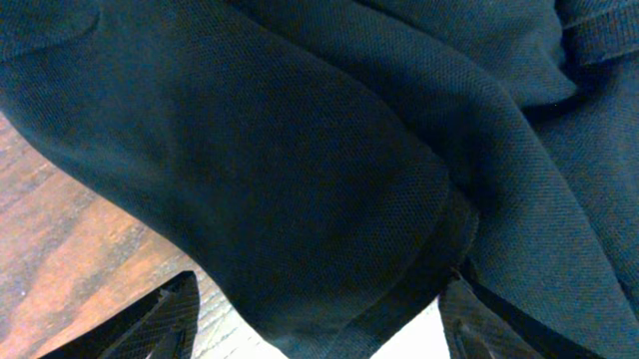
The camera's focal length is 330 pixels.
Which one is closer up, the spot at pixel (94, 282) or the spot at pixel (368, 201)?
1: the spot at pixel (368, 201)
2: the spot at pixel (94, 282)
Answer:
1
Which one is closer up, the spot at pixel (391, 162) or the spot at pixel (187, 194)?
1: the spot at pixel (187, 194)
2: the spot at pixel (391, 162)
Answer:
2
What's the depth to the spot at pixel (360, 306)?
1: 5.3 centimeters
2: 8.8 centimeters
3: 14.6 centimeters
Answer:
2
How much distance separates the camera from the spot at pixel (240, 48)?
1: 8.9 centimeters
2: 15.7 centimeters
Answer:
1
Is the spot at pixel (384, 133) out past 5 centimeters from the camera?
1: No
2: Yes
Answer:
2
